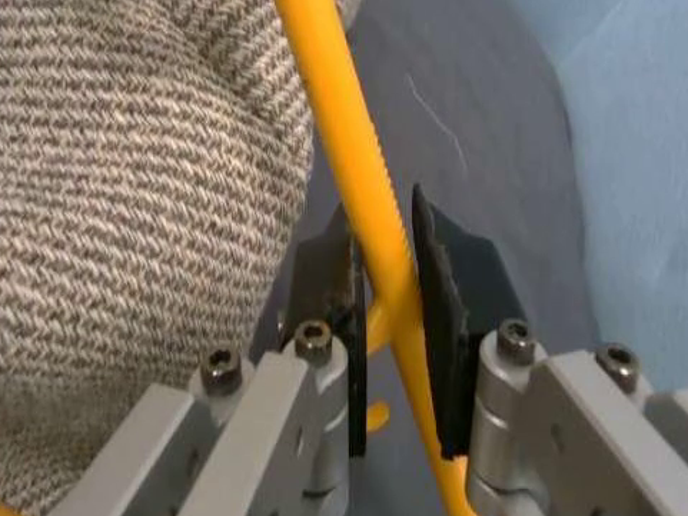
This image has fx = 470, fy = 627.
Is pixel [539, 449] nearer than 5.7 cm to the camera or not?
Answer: Nope
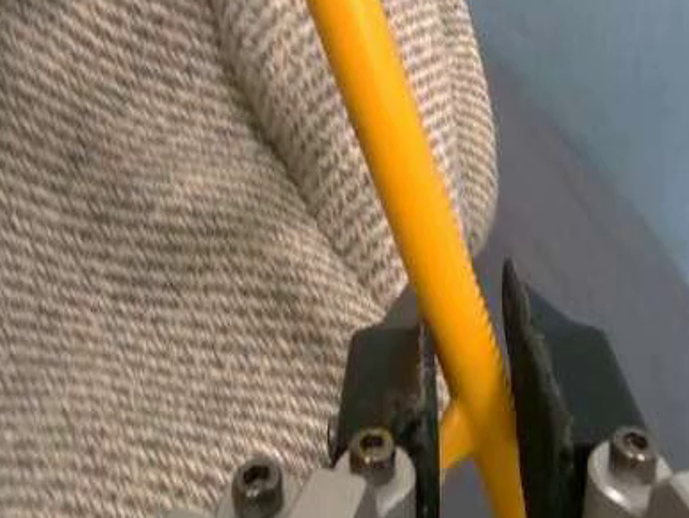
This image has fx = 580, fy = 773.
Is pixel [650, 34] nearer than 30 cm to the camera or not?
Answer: Nope
